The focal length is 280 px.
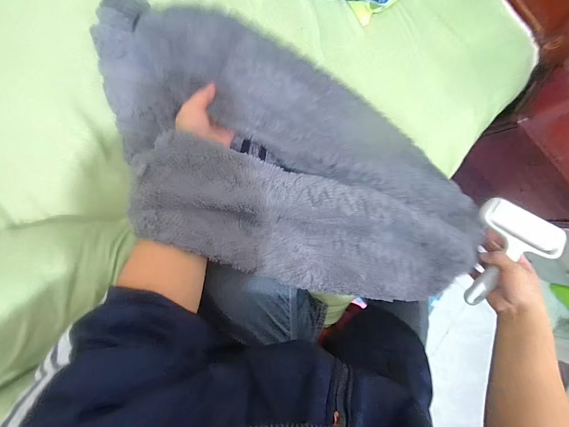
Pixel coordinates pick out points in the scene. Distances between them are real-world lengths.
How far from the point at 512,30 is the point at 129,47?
74.5 cm

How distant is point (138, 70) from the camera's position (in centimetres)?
36.2

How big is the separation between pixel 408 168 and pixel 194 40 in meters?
0.39

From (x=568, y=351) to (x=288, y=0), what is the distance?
1.79 meters

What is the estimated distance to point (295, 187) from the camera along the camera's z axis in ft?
1.18

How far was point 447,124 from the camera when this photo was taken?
23.48 inches

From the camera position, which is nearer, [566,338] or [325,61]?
[325,61]

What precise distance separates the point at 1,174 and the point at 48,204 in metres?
0.07

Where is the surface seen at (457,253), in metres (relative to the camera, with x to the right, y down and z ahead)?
(0.274, 0.063, 0.443)

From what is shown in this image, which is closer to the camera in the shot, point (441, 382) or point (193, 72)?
point (193, 72)

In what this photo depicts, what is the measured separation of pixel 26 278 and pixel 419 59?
2.485 ft

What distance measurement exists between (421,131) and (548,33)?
1.333 ft

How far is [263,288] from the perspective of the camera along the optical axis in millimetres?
378

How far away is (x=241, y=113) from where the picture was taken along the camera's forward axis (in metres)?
0.39

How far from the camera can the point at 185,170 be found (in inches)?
12.25

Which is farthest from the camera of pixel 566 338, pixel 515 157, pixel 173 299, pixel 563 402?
pixel 566 338

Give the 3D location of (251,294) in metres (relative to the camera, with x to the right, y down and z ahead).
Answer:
(-0.045, 0.108, 0.375)

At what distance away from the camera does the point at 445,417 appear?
1.04m

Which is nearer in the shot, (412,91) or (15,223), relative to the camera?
(15,223)

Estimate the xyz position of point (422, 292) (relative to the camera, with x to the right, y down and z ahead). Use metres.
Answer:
(0.223, 0.127, 0.454)

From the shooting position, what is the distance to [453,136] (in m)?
0.60

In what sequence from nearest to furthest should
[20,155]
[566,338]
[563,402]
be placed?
1. [563,402]
2. [20,155]
3. [566,338]

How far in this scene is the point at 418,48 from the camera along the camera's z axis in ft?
1.86
